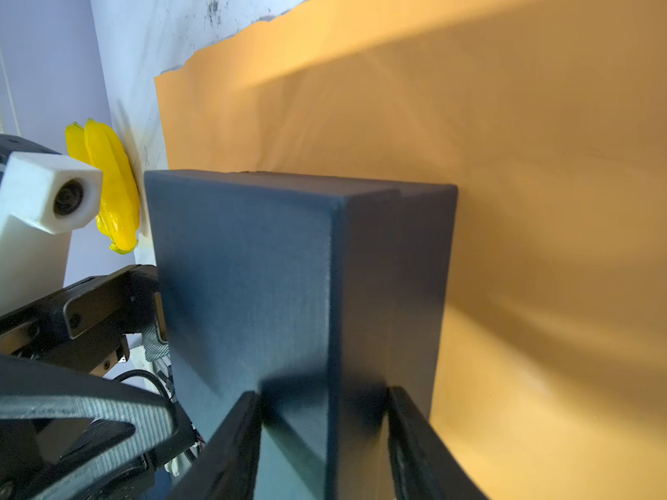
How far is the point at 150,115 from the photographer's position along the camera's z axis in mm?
333

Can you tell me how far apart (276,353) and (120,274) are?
16.6 centimetres

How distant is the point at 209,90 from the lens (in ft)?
0.73

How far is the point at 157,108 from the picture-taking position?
310 mm

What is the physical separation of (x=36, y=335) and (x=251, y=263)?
14.5cm

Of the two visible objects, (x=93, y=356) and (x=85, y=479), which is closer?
(x=85, y=479)

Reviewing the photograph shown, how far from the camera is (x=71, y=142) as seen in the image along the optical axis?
38.6 centimetres

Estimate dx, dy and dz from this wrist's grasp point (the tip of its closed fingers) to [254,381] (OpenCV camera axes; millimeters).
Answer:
(-22, -6, 0)

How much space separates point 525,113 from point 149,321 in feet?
0.78

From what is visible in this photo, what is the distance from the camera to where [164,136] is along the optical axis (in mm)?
307

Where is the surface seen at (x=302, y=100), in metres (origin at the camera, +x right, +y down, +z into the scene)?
(-0.018, -0.080, 0.158)

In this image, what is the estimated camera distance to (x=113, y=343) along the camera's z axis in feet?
0.62

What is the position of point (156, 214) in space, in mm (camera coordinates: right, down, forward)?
(-87, -16, 134)

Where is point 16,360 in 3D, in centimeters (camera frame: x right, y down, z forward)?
(-12.5, 4.1, 10.6)

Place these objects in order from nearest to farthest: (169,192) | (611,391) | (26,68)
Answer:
(611,391) < (169,192) < (26,68)

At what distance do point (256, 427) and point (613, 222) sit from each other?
0.401ft

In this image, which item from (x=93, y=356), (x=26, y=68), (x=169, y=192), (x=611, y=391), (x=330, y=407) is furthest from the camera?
(x=26, y=68)

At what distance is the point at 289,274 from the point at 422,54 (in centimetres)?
9.8

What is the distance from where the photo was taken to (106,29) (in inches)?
15.57

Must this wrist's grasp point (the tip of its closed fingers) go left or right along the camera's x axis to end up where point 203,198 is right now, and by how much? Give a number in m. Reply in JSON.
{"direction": "left", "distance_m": 0.041}

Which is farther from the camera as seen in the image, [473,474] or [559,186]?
[473,474]

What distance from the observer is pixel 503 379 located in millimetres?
115

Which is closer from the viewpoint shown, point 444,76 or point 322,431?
point 322,431

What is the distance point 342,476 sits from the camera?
79 millimetres

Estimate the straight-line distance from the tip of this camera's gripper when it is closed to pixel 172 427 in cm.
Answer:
6.7

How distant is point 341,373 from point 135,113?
0.46 m

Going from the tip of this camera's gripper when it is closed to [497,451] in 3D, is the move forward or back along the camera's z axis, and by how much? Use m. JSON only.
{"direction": "forward", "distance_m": 0.027}
